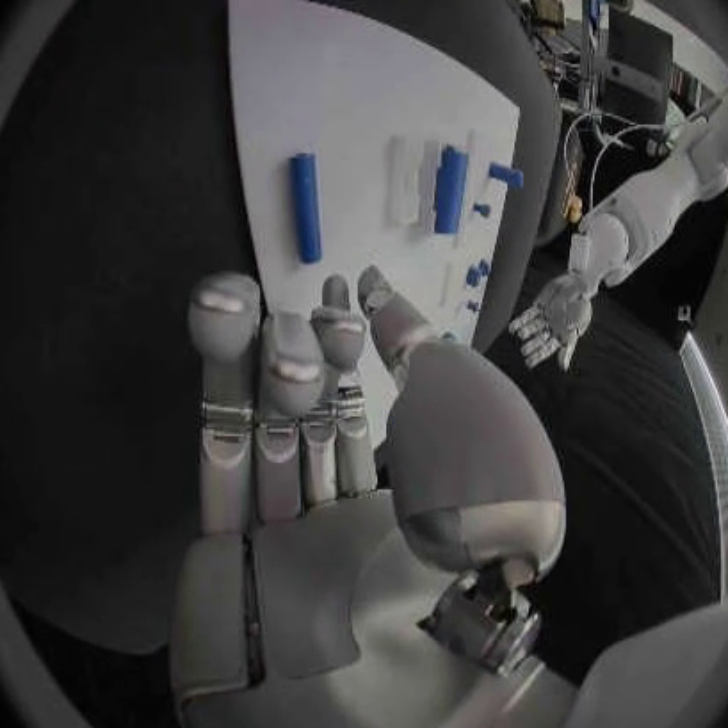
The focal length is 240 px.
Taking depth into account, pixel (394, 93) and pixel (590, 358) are 68.6 inches apart.
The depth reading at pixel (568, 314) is 11.6 inches.
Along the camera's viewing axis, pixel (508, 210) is 14.1 inches out.
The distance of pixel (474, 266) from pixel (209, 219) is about 13.5 inches.
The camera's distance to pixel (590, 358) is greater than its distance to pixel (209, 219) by 40.1 inches.
